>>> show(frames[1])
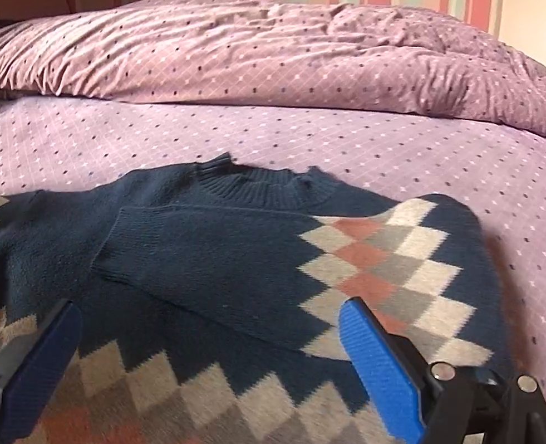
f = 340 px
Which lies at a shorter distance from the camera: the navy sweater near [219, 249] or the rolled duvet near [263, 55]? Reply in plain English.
Between the navy sweater near [219, 249] and the rolled duvet near [263, 55], the lens is nearest to the navy sweater.
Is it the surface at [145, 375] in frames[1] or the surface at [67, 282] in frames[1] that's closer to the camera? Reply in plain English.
Of the two, the surface at [145, 375] in frames[1] and the surface at [67, 282] in frames[1], the one nearest the camera is the surface at [145, 375] in frames[1].
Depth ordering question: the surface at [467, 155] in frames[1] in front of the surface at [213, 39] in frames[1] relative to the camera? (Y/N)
Y
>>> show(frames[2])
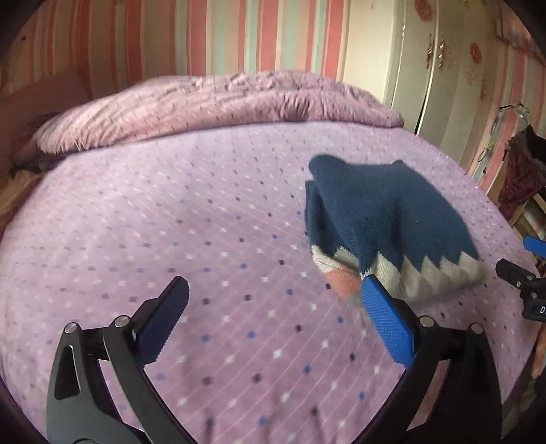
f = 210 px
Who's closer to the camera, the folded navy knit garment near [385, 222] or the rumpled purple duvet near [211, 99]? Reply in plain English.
Measured from the camera, the closer of the folded navy knit garment near [385, 222] and the rumpled purple duvet near [211, 99] is the folded navy knit garment.
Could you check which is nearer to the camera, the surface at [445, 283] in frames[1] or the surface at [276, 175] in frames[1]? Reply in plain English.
Of the surface at [445, 283] in frames[1] and the surface at [276, 175] in frames[1], the shallower in depth is the surface at [445, 283] in frames[1].
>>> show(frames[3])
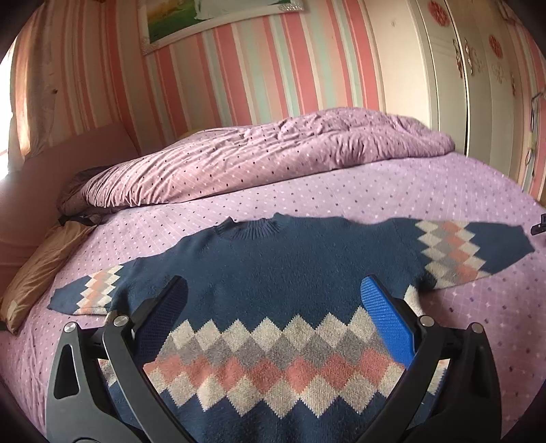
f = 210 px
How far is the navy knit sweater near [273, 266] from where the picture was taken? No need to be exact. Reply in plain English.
The distance between the lens and the navy knit sweater near [273, 266] is 14 in.
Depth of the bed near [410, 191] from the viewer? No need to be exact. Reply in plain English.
The bed near [410, 191] is at a depth of 19 in.
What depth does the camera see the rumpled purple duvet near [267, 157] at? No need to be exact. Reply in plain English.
The distance from the camera to the rumpled purple duvet near [267, 157] is 28 in.
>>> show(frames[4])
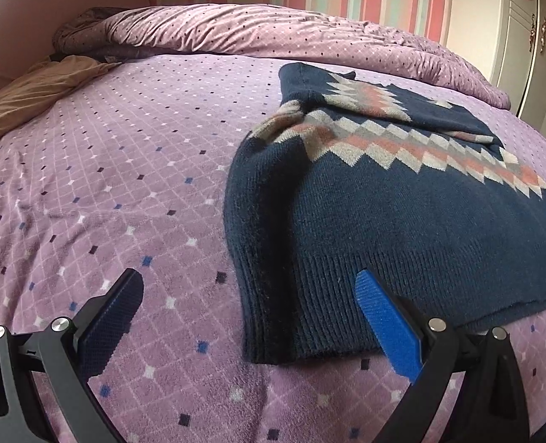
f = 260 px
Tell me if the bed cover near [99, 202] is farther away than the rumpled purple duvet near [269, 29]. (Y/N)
N
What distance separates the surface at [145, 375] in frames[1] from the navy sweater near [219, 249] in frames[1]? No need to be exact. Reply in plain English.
The vector from the surface at [145, 375] in frames[1] to the navy sweater near [219, 249] in frames[1] has a length of 6 in.
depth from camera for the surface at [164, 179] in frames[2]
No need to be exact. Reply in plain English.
The depth of the surface at [164, 179] in frames[2] is 17 in.
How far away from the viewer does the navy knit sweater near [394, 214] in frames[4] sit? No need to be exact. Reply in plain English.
Seen from the camera, the navy knit sweater near [394, 214] in frames[4] lies at a depth of 8 in.
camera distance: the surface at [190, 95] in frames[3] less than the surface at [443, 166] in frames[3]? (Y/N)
N
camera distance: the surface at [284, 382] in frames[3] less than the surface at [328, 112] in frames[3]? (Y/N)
Y
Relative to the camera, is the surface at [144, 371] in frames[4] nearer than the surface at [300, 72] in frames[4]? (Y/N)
Y
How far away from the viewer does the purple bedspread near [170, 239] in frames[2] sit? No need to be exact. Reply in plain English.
The purple bedspread near [170, 239] in frames[2] appears at a camera distance of 12 in.
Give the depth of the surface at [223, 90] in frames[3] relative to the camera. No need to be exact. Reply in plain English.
The z-distance from the camera to the surface at [223, 90] in frames[3] is 53 in.
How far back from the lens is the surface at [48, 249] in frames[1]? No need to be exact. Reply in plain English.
The camera's distance to the surface at [48, 249] in frames[1] comes out to 12 in.
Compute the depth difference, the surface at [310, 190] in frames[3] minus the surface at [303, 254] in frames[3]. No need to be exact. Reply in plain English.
Measured from the camera, the surface at [310, 190] in frames[3] sits behind the surface at [303, 254] in frames[3] by 9 in.
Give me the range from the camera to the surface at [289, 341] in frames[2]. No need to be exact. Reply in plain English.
From the lens, the surface at [289, 341] in frames[2] is about 8 in away.
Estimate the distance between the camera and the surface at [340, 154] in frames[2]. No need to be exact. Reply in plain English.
The surface at [340, 154] in frames[2] sits 22 in from the camera.
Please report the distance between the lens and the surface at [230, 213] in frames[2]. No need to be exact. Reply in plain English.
The surface at [230, 213] in frames[2] is at a depth of 14 in.
